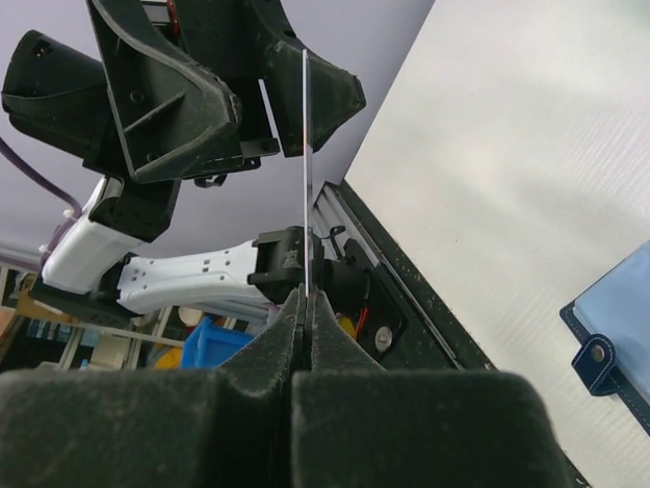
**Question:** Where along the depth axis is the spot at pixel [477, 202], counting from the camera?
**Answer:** 396mm.

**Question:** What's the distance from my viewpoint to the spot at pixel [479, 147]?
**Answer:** 416mm.

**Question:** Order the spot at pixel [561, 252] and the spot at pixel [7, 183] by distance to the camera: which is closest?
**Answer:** The spot at pixel [561, 252].

